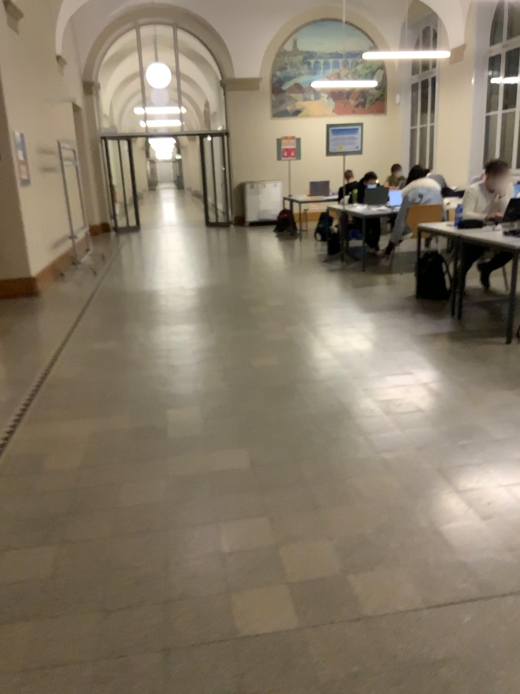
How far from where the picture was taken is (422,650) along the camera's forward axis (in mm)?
1654

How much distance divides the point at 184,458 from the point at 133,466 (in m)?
0.24

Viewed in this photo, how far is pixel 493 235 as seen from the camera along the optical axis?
15.8ft

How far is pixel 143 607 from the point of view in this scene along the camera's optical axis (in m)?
1.84

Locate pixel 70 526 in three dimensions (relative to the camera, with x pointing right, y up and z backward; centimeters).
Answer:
(-74, -73, -228)

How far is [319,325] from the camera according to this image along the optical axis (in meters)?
4.91

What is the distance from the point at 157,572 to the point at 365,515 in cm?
84

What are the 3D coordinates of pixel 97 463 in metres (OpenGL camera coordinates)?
(-0.77, -0.59, -2.75)

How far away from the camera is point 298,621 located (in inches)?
69.9

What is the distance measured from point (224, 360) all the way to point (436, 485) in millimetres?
1992

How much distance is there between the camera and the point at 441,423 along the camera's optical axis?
311cm

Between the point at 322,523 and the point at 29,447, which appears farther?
the point at 29,447

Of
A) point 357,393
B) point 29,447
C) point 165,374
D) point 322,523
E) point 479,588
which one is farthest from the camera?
point 165,374

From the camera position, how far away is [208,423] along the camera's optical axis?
125 inches

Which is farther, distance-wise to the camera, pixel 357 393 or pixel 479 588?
pixel 357 393

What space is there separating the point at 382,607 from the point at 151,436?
5.13 ft

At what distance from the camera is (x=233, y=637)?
1721 millimetres

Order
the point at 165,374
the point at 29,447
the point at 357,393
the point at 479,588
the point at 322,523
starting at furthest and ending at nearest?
1. the point at 165,374
2. the point at 357,393
3. the point at 29,447
4. the point at 322,523
5. the point at 479,588

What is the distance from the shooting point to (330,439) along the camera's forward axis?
2957 mm

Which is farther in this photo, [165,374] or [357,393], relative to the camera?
[165,374]

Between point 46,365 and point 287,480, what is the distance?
2.29m

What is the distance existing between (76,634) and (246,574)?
22.3 inches

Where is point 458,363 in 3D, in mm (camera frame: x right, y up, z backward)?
(1373, -165, -4004)
